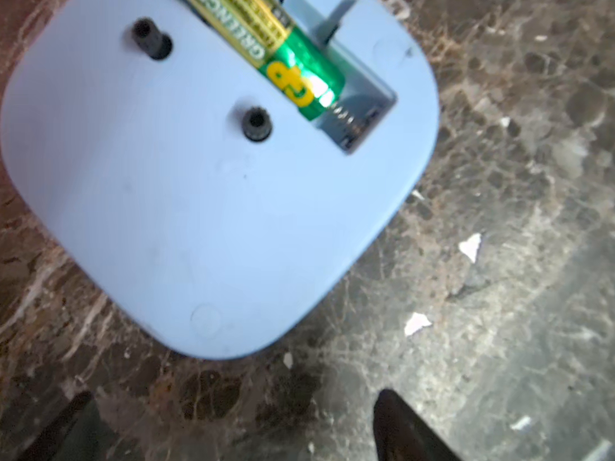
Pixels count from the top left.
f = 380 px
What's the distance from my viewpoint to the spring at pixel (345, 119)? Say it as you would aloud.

nine centimetres

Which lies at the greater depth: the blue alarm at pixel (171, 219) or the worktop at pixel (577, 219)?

the worktop

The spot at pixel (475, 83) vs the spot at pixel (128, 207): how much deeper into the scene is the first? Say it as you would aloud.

five centimetres

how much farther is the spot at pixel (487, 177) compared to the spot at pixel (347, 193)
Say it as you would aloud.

five centimetres

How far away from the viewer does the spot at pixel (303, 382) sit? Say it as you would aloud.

twelve centimetres

